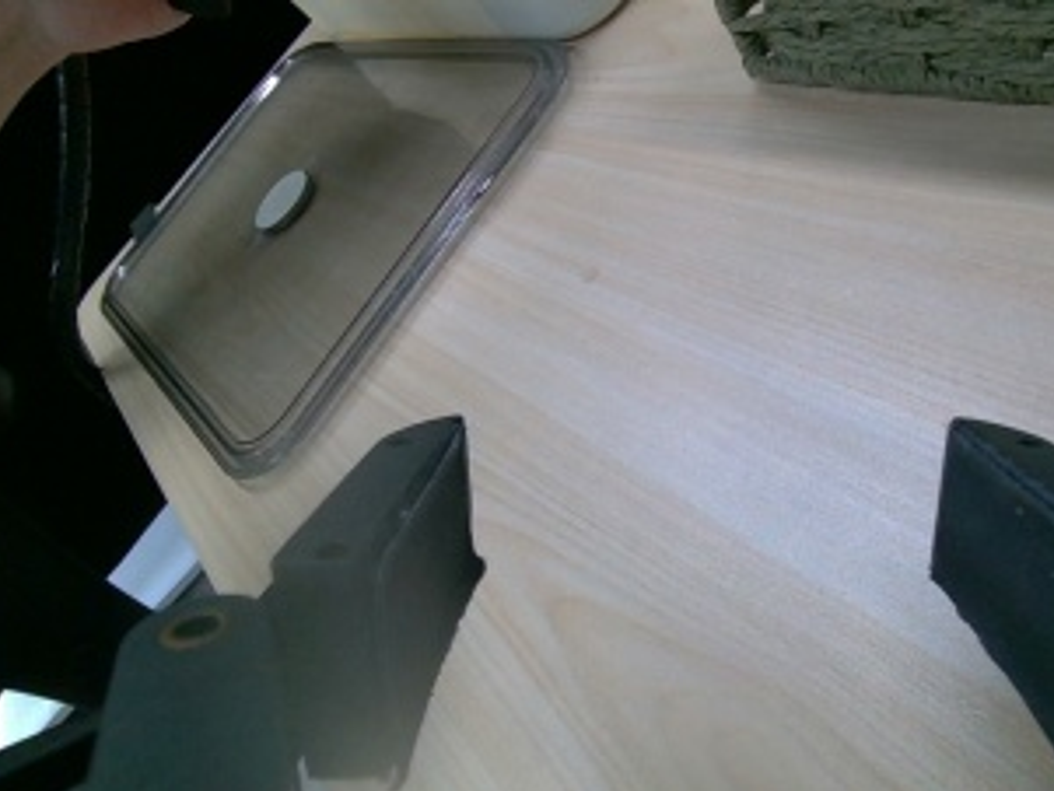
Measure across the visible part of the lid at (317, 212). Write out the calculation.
Physical span ~ 20.5 cm
Edges: (171, 400), (449, 43)
Span in pixels = sqrt((449 - 171)**2 + (400 - 43)**2) = 452 px
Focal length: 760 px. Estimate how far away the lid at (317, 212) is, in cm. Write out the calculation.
Depth = focal length * physical span / span in pixels = 760 * 20.5 / 452 = 34.5 cm
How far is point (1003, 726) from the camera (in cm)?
12.0
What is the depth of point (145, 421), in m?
0.339
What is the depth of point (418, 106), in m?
0.344
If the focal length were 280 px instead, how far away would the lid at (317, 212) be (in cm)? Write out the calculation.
Depth = focal length * physical span / span in pixels = 280 * 20.5 / 452 = 12.7 cm
